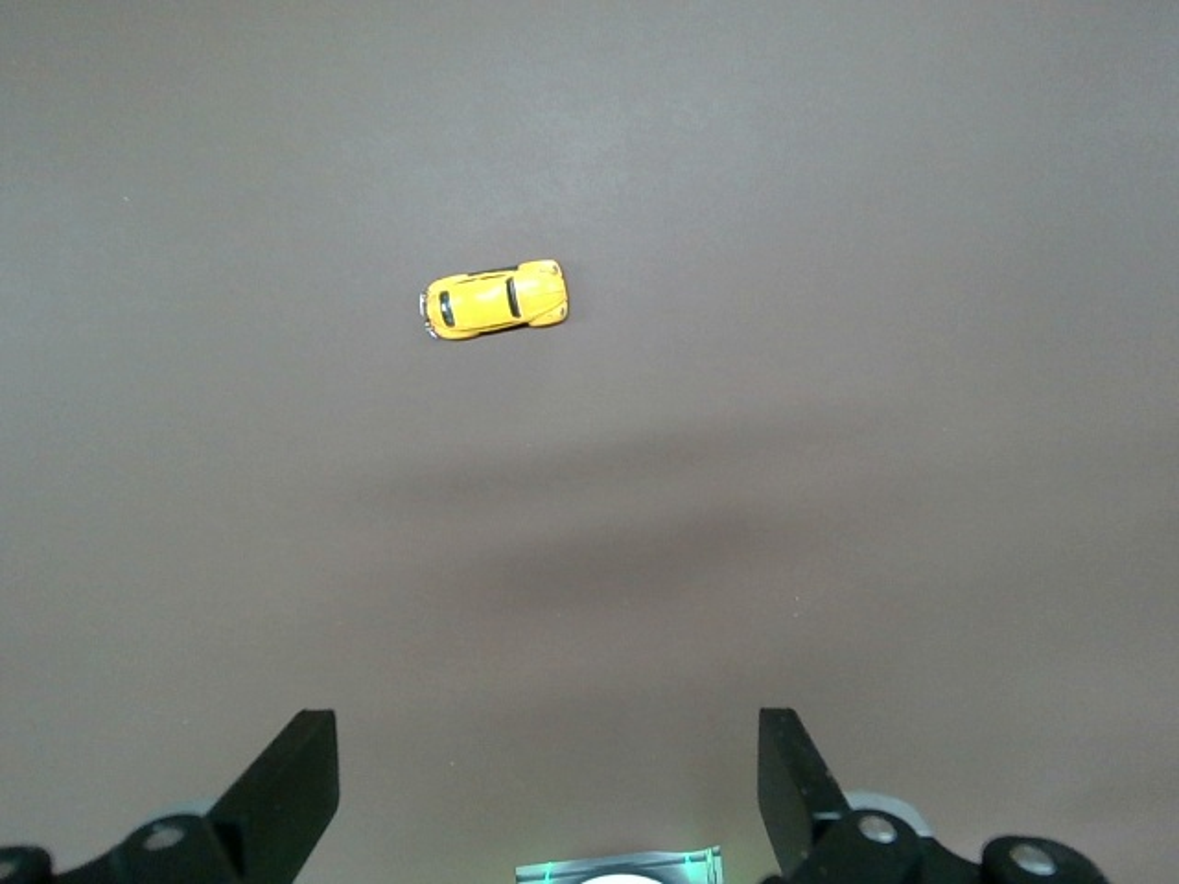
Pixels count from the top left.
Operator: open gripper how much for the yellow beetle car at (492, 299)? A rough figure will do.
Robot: about 4 cm
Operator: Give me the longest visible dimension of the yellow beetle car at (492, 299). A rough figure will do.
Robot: about 11 cm
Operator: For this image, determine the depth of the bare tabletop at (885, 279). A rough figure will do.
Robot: about 54 cm
